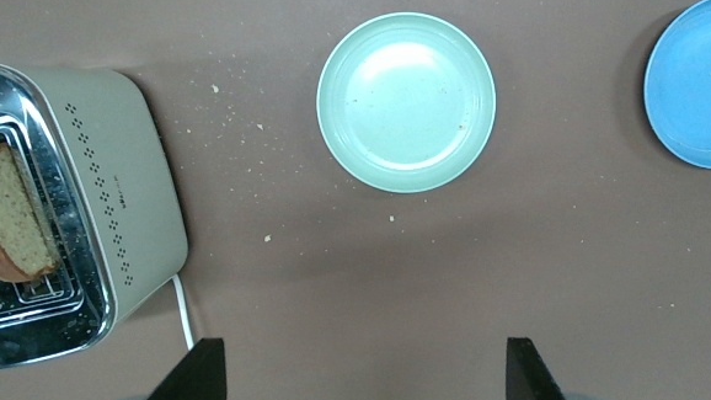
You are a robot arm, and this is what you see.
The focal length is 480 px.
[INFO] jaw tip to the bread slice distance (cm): 33.7
